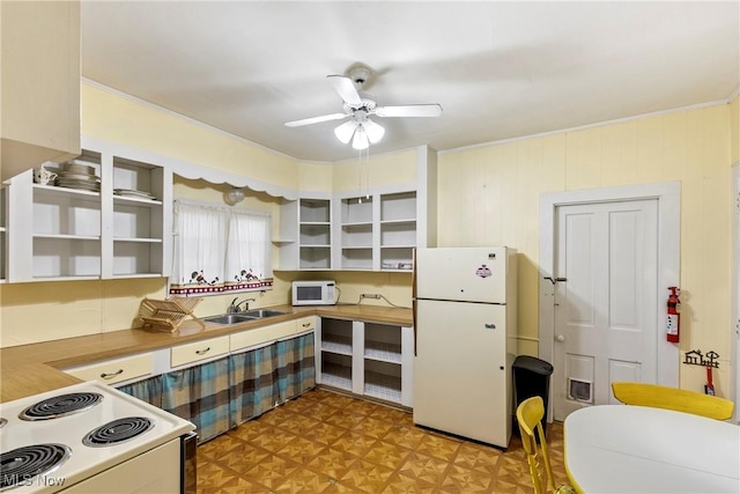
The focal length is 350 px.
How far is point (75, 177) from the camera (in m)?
2.215
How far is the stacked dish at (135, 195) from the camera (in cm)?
249.1
